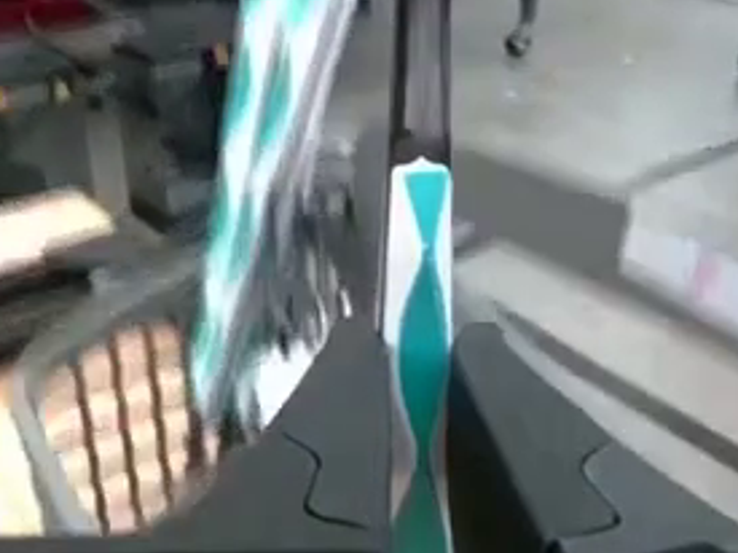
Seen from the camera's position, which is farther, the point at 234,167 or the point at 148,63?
the point at 148,63

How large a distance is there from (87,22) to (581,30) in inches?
93.34

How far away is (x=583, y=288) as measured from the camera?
15.4 centimetres

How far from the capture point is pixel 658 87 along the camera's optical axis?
3548 mm

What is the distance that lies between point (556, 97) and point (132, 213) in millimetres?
1775

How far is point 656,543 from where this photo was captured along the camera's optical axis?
60 millimetres

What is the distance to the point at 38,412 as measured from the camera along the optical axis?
9.22 inches

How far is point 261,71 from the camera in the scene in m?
0.22

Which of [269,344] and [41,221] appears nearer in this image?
[269,344]

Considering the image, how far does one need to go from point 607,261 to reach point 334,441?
90mm

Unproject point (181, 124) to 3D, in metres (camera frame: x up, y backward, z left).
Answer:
(0.413, -2.326, 0.512)

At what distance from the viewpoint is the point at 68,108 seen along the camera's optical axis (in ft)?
7.03

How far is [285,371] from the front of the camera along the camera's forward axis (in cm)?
22.2

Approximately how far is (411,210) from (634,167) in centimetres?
289.0

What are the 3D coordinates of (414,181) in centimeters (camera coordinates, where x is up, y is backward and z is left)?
(1.1, -9.8, -0.5)

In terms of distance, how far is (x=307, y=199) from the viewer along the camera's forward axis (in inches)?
8.65

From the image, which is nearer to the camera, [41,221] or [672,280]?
[672,280]
